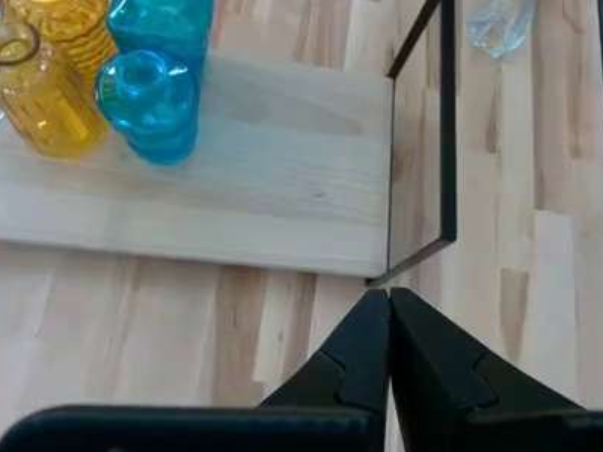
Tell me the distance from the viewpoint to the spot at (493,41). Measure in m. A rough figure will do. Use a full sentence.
In camera coordinates, the spot at (493,41) has a depth of 0.55 m.
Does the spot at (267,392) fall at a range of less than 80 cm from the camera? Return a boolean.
true
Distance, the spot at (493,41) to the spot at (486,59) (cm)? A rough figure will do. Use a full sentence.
From the spot at (493,41) to the spot at (486,59) it is 2 cm.
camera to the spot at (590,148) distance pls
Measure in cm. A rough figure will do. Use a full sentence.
Along the camera's viewing axis, the spot at (590,148) is 53 cm out.
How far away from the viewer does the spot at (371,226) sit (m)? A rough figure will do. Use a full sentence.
Looking through the camera, the spot at (371,226) is about 0.43 m away.
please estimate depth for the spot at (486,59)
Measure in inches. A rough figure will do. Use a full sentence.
The camera is separated from the spot at (486,59) by 22 in.
